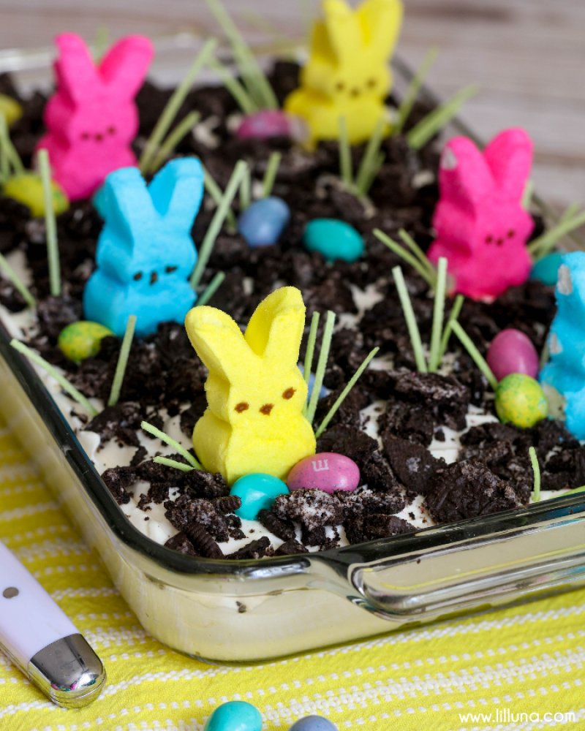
Which of these two is further from the camera: the blue candy egg at pixel 333,240, the yellow marshmallow bunny at pixel 252,389?
The blue candy egg, it's more distant.
how big is the blue marshmallow bunny at pixel 145,247 lengthwise
Roughly is fine.
Somewhere around 54 millimeters.
Width across the blue marshmallow bunny at pixel 145,247, please. Roughly is fine.
Approximately 30 millimeters.
need width of the yellow marshmallow bunny at pixel 252,389
Roughly is fine.
About 27 millimeters across.
I want to know how far the blue candy egg at pixel 333,240 is from the green candy egg at pixel 82,339. Roughly is fine.
The distance is about 96 millimeters.
